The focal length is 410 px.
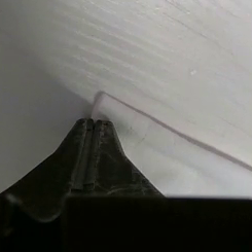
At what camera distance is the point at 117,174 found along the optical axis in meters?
0.094

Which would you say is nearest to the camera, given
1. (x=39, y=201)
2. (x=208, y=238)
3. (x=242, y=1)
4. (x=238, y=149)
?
(x=208, y=238)

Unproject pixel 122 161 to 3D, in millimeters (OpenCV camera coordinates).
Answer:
(-1, 9, 103)

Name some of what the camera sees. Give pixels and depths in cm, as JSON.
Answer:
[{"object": "shirt", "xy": [199, 163], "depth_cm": 16.9}]

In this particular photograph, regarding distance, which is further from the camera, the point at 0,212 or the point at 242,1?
the point at 242,1

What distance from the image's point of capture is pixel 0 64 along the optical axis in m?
0.131

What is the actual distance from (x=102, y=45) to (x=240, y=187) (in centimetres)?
9.1

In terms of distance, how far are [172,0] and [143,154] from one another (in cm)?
6.2

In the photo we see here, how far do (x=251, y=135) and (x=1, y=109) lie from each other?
9.9cm

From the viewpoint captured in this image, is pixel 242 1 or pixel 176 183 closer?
pixel 242 1

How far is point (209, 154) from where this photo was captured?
0.553 ft

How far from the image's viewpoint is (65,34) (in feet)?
0.426

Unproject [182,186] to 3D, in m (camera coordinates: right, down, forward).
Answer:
(0.024, 0.025, 0.175)

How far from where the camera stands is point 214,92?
0.502 ft

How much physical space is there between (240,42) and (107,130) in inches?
2.27

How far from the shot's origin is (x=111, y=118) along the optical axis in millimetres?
150

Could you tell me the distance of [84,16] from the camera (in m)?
0.128

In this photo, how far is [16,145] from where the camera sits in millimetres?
149
